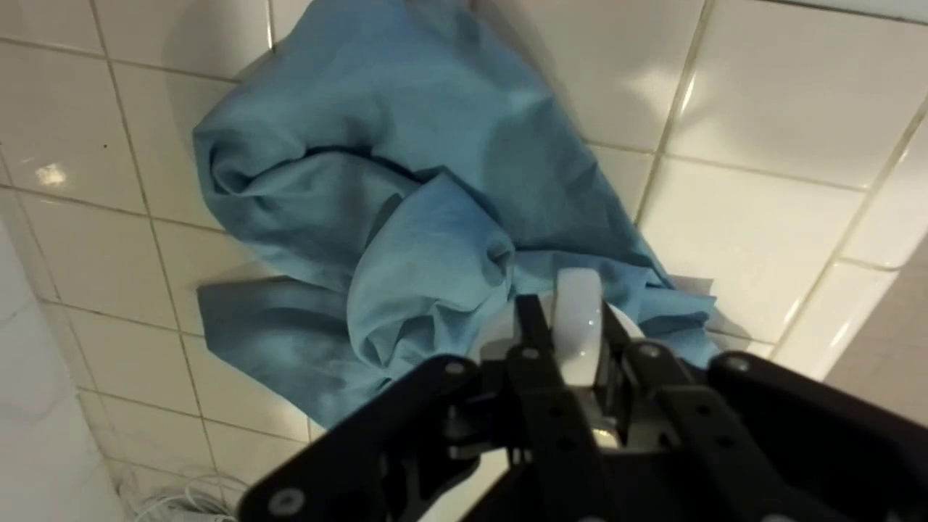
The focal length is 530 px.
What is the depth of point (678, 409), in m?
0.098
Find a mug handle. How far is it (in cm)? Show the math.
Pixel: (578, 325)
Edges: (552, 325), (601, 327)
Span in pixels = sqrt((601 - 552)^2 + (327 - 325)^2) = 49 px
Physical span ≈ 1.3 cm
Distance from the camera = focal length * physical span / span in pixels = 530 * 1.3 / 49 = 14.1 cm
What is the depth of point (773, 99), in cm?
26.3
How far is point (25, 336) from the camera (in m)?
0.462
